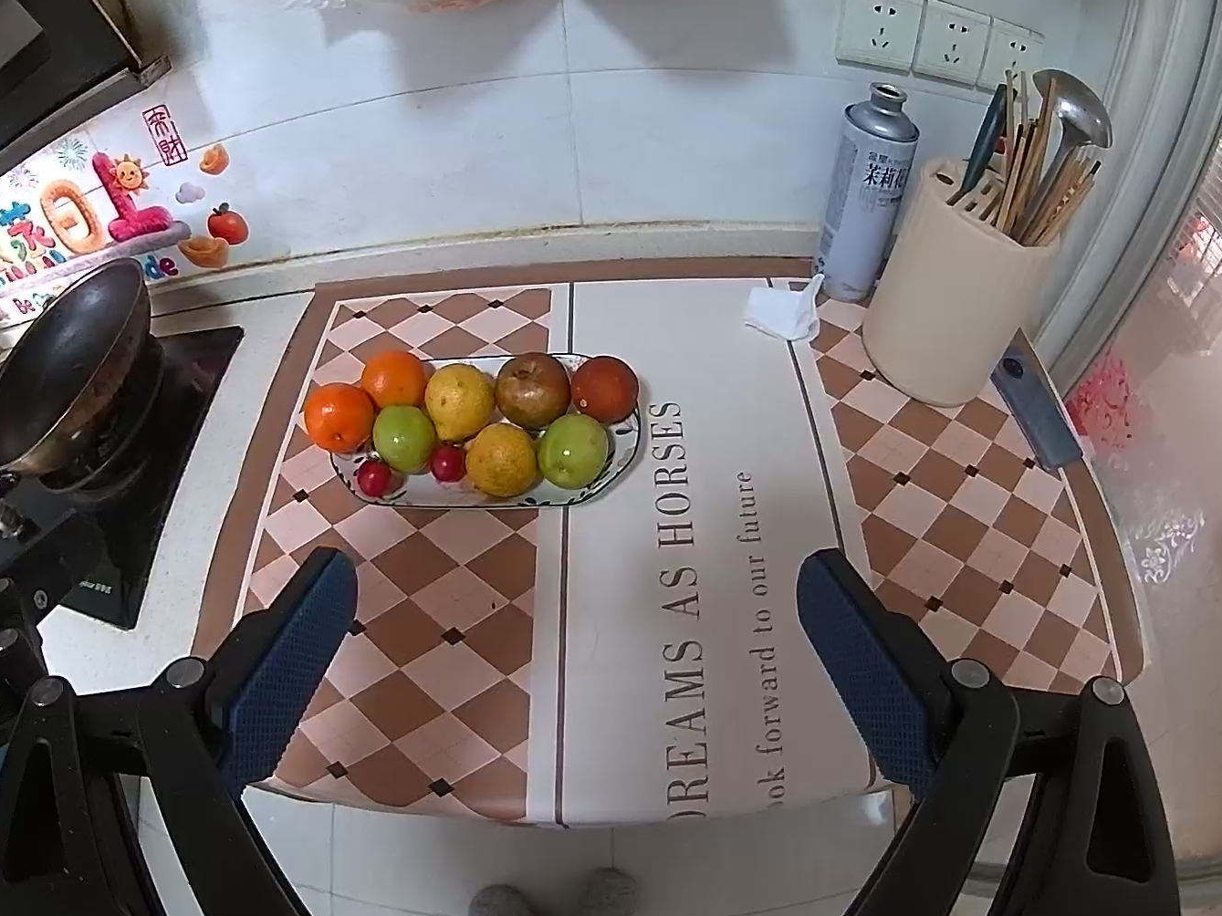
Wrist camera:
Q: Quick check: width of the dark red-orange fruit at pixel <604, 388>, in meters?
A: Approximately 0.057 m.
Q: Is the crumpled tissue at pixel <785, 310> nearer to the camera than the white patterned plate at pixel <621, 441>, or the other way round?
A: The white patterned plate.
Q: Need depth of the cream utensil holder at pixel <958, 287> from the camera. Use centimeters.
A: Approximately 38.9 cm.
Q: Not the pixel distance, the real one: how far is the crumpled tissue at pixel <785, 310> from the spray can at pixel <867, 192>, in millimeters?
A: Approximately 156 mm.
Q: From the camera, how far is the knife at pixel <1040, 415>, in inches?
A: Approximately 17.9 in.
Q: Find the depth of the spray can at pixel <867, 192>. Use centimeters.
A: Approximately 47.2 cm.
